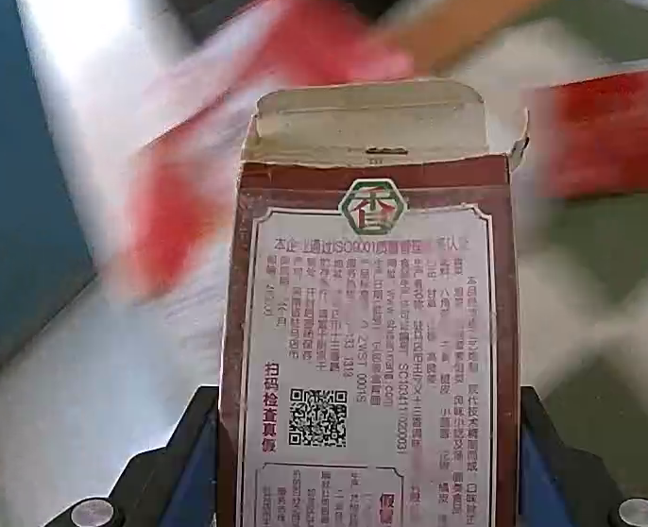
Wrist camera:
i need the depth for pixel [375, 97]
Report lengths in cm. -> approximately 13.6 centimeters
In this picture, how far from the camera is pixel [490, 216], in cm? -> approximately 11.5 centimeters
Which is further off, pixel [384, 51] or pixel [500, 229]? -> pixel [384, 51]
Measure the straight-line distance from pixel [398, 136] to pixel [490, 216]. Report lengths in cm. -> approximately 2.8 centimeters
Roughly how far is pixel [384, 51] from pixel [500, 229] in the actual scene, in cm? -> approximately 18.2 centimeters
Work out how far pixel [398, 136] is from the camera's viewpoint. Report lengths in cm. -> approximately 12.7 centimeters
